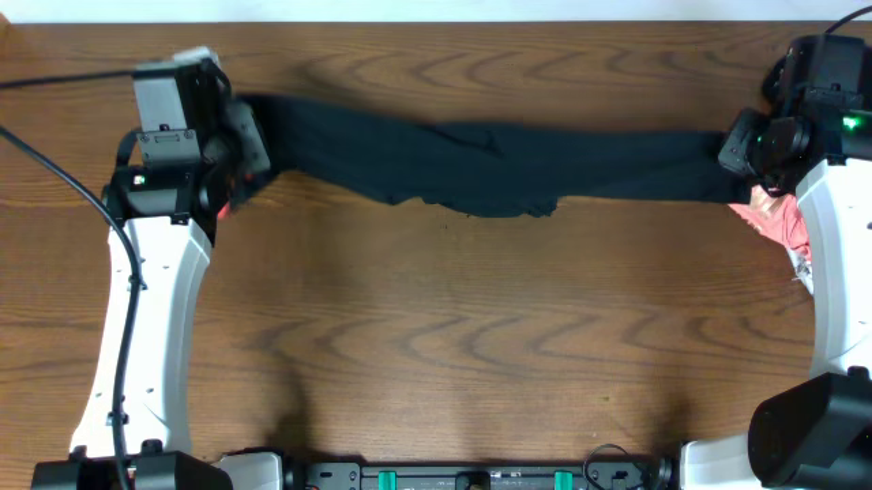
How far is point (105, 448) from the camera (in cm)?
39.8
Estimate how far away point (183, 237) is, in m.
0.474
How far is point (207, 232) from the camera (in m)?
0.517
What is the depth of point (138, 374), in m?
0.421
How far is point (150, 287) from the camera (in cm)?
45.2
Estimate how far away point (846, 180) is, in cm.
47.5
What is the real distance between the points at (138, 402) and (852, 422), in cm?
46.9
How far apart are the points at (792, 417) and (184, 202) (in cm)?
48.0
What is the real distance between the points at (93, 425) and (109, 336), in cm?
6.2
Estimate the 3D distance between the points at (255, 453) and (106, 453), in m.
0.307
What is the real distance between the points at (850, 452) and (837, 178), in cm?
20.2
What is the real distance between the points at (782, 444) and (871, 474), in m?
0.060
